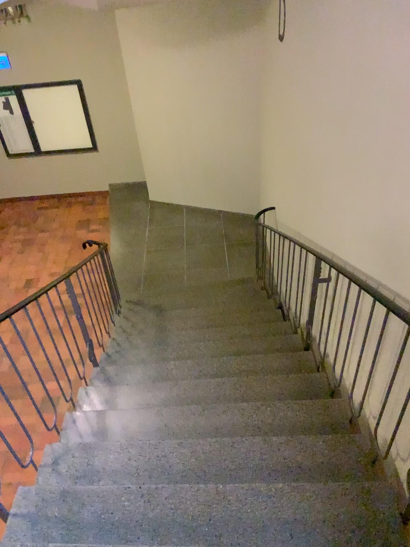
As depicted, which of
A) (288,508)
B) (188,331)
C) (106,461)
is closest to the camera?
(288,508)

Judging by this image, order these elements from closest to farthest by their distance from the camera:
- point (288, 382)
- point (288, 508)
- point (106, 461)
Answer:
point (288, 508) → point (106, 461) → point (288, 382)

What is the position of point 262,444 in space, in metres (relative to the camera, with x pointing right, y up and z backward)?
(0.30, -0.89, -2.29)

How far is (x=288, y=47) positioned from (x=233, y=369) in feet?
9.00

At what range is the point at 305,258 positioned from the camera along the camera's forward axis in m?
3.54

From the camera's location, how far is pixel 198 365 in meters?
3.29

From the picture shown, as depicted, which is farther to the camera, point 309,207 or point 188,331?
point 188,331

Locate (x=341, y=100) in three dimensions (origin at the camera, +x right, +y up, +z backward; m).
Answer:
(0.76, 0.92, -2.49)

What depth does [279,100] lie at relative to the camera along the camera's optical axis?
14.4 feet

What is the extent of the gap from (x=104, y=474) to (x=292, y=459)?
893 mm

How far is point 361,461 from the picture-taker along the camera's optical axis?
6.80ft

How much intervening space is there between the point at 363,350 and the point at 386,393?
30 centimetres

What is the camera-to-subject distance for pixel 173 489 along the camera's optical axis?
6.51 feet

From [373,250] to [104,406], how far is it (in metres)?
1.80

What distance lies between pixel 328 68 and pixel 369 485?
2.24m

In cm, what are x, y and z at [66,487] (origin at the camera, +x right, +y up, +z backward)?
(-63, -99, -206)

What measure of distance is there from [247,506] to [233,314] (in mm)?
2573

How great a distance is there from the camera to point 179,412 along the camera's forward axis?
8.66 ft

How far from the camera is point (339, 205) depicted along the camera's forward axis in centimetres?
266

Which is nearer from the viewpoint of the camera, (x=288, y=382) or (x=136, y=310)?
(x=288, y=382)

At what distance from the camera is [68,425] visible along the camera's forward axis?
2566 millimetres

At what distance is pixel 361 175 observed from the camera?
7.47 feet

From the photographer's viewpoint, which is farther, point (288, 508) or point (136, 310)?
point (136, 310)
